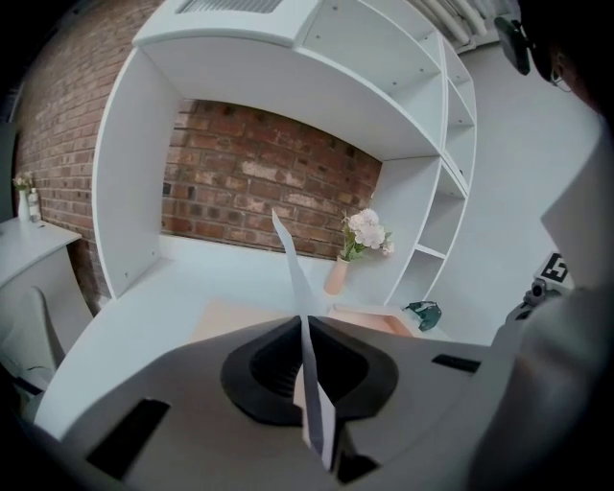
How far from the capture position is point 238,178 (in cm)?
42.8

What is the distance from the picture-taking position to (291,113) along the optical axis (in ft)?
1.046

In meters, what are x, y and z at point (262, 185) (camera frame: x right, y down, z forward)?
(-0.144, -0.202, 0.459)

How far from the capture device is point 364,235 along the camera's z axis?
34.4 cm

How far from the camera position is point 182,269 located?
1.170 feet

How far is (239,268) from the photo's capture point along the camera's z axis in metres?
0.450

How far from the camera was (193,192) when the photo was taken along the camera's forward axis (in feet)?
1.310

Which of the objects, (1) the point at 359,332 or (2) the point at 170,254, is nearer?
(1) the point at 359,332

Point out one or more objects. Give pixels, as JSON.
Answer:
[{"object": "sheet", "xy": [291, 265]}]

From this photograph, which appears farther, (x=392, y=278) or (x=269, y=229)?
(x=269, y=229)

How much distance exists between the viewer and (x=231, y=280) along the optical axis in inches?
15.67

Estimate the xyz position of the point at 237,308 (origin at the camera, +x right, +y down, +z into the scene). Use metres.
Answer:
(-0.158, 0.149, 0.306)

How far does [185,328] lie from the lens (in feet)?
0.677

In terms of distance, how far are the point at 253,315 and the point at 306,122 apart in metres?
0.540

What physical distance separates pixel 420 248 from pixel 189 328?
580 millimetres

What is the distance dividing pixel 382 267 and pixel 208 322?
1.557 ft

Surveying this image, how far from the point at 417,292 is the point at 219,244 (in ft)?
2.548
